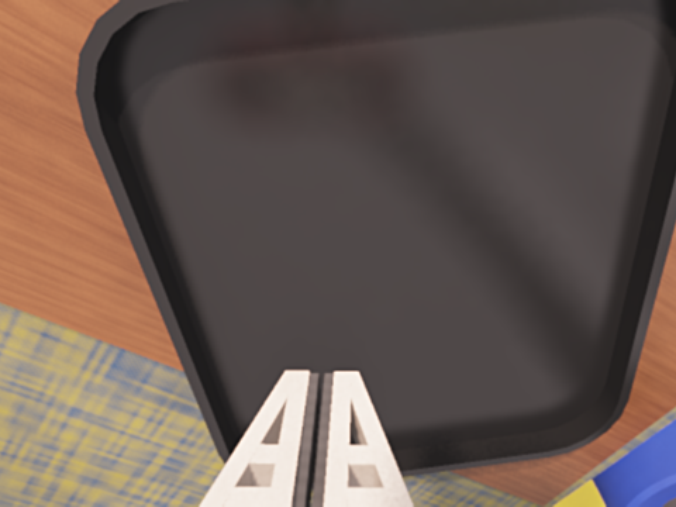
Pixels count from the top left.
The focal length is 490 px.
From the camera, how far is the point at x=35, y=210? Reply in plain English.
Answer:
I'd say 19.4 centimetres.
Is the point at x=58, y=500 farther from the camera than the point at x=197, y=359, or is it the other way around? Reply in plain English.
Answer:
Probably the point at x=58, y=500.
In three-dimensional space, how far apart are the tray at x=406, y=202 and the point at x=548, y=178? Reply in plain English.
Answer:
About 5.7 centimetres.
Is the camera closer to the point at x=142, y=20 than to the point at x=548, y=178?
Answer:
Yes.
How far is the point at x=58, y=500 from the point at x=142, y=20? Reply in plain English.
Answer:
My estimate is 27.3 centimetres.
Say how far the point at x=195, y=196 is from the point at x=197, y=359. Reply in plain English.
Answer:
Straight line: 7.6 centimetres.
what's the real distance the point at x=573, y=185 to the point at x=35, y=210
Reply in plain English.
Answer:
About 20.9 centimetres apart.
